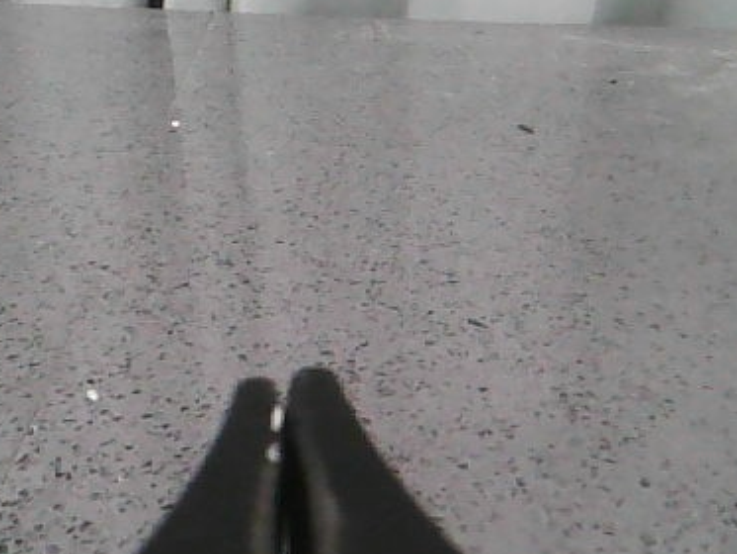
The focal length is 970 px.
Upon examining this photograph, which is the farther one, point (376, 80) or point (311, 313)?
point (376, 80)

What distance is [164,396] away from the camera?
264 mm

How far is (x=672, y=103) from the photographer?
0.496 m

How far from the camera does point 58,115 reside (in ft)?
1.423

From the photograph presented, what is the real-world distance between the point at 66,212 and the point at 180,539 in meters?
0.291

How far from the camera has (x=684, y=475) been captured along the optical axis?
0.836 feet

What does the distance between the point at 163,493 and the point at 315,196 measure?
0.552ft

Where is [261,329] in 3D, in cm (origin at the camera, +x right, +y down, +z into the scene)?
(-3.2, 1.6, 29.6)

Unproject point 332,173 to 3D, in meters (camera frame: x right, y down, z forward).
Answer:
(-0.014, -0.043, 0.399)

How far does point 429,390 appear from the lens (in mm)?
276

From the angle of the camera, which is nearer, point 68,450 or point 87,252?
point 68,450

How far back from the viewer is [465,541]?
229 mm

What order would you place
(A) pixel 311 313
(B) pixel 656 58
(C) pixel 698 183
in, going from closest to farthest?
1. (A) pixel 311 313
2. (C) pixel 698 183
3. (B) pixel 656 58

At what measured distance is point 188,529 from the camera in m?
0.081

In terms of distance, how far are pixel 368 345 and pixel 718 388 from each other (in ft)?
0.320

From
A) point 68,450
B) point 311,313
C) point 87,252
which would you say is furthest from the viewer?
point 87,252

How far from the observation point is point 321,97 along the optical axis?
1.563ft

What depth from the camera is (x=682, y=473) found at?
0.838 feet

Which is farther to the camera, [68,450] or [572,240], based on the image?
[572,240]

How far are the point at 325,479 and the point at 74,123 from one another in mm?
373

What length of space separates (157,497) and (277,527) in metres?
0.156

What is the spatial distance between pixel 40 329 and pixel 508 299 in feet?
0.483

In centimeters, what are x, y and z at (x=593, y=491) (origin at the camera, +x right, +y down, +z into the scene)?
(5.3, 5.1, 24.7)
